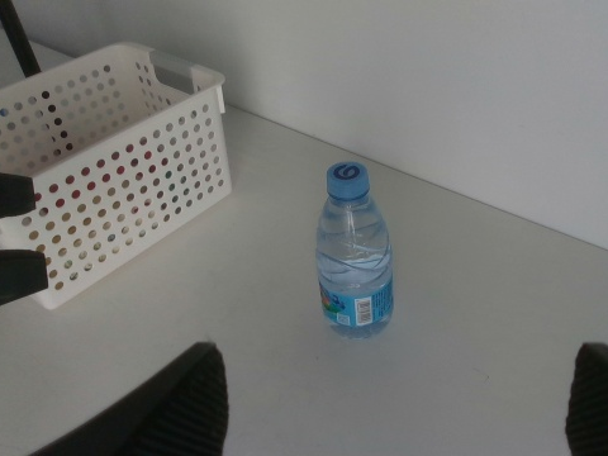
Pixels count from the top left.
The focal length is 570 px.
Is the arm lined up on the bottle, give or take 4 cm? (Y/N)
Answer:
N
What distance is the bottle from the camera at? [cm] Just the number.
Answer:
44.3
